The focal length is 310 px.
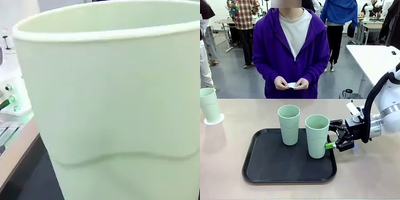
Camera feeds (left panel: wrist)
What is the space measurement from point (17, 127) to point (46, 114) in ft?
1.98

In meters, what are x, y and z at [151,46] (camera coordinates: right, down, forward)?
(0.015, -0.016, 0.091)

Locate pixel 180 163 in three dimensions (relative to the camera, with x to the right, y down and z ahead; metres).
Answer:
(0.032, 0.026, 0.119)

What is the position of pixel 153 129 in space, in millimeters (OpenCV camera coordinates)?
(19, 10, 107)

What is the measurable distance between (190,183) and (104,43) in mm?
78

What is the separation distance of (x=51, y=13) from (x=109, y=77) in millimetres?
66

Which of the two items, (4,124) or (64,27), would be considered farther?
(4,124)

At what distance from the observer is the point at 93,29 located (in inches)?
6.13

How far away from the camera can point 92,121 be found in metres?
0.11

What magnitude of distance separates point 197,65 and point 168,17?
0.163 feet

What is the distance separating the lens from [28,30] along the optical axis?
0.14m

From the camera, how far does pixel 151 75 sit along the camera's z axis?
9.6cm

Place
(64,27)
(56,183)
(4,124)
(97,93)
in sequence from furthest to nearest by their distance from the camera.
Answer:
(4,124) → (56,183) → (64,27) → (97,93)

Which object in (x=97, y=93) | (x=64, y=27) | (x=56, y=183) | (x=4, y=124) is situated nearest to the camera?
(x=97, y=93)

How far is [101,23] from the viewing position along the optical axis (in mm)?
155

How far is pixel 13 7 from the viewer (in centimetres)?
62.2

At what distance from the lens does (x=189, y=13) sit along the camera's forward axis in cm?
13.2

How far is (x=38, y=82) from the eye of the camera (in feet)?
0.36

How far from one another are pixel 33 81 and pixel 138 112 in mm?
40

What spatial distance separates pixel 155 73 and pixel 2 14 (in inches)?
24.02

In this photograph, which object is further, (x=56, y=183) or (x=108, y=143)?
(x=56, y=183)

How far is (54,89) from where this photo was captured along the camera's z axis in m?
0.11

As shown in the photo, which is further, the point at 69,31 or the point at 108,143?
the point at 69,31
